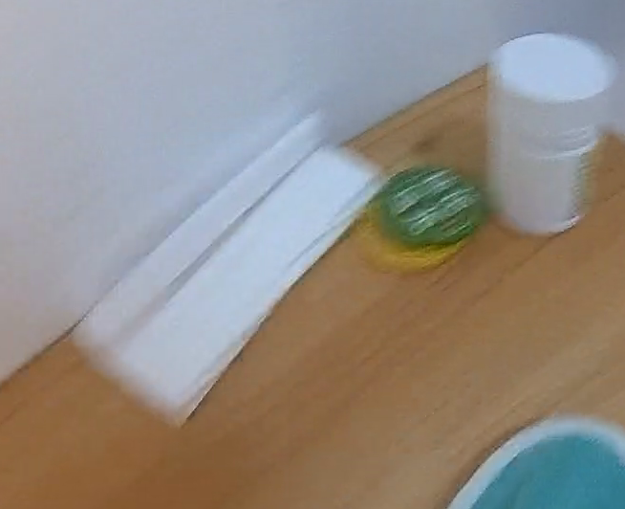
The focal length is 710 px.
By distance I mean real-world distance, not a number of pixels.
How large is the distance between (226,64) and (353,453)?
15.7 cm

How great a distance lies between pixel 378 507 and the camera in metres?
0.199

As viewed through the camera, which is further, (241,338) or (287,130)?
(287,130)

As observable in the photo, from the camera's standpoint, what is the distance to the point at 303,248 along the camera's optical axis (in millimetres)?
267

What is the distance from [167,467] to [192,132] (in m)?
0.132

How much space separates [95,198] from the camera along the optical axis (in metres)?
0.274

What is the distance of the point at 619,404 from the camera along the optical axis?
0.204 m

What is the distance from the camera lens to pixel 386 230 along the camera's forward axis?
26.1cm

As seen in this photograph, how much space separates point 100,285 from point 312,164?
0.097 metres

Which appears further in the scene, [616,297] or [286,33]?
[286,33]

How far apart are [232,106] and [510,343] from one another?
0.481 ft

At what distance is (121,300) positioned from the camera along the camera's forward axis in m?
0.266

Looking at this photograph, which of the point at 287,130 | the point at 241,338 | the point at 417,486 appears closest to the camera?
the point at 417,486

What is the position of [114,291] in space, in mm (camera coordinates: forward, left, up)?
(270, 76, -12)

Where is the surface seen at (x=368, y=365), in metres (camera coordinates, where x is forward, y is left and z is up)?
(0.231, -0.018, -0.036)

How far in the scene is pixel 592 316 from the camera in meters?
0.226

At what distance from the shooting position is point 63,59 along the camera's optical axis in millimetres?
235

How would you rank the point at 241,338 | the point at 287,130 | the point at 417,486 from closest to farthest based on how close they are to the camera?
the point at 417,486, the point at 241,338, the point at 287,130

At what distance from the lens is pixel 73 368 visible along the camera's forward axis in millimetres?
252

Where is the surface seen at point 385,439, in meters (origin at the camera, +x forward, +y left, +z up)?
(0.213, -0.022, -0.056)

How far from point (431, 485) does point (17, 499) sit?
142mm

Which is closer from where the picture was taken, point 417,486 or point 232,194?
point 417,486

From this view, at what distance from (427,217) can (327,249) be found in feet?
0.126
